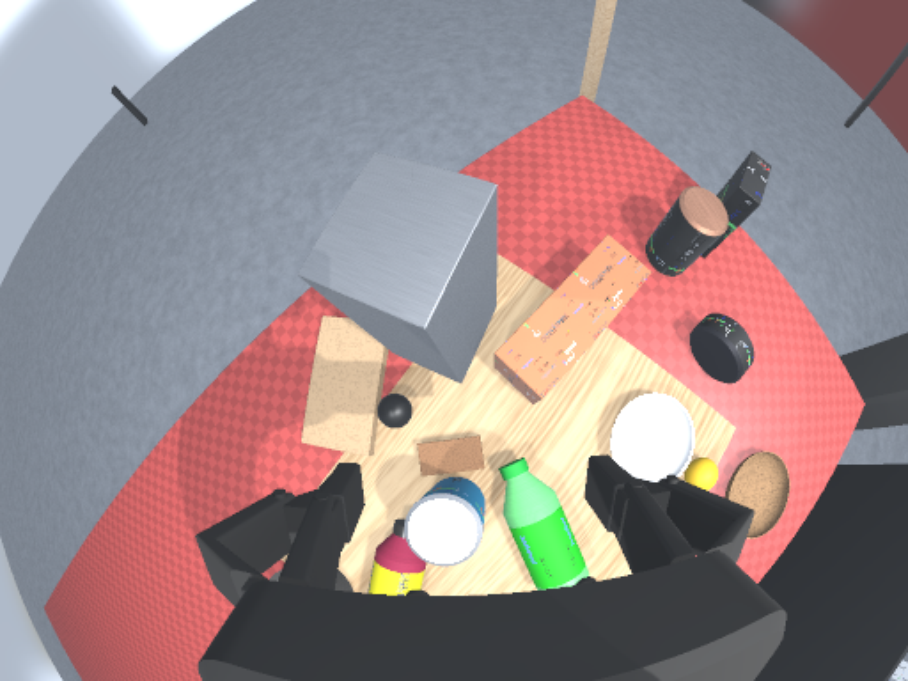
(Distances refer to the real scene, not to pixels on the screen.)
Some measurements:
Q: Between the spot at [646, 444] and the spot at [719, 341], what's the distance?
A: 5.7 inches
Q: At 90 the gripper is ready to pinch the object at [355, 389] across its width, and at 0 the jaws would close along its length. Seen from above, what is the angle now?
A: 82 deg
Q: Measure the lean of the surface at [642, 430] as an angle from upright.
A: 89 deg
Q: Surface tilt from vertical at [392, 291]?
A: 90 deg
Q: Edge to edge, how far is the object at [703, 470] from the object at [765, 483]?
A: 1.1 inches
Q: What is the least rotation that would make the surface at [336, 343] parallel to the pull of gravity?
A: 90 deg
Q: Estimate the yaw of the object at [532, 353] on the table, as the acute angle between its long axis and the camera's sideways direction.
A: 45 deg
